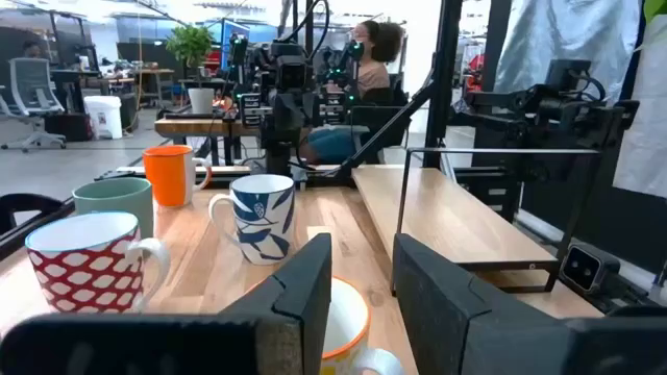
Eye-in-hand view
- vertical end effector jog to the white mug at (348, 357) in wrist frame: 9.3 cm down
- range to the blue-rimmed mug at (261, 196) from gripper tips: 32.0 cm
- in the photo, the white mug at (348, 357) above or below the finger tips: below
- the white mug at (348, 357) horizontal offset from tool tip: 0.3 cm left
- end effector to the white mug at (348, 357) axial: 4.5 cm
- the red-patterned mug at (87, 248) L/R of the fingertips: left
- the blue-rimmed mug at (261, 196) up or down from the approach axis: down
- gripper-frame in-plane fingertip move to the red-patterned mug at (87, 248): 21.5 cm left and 8.3 cm down
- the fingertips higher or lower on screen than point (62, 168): lower
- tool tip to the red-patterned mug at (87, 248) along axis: 14.4 cm
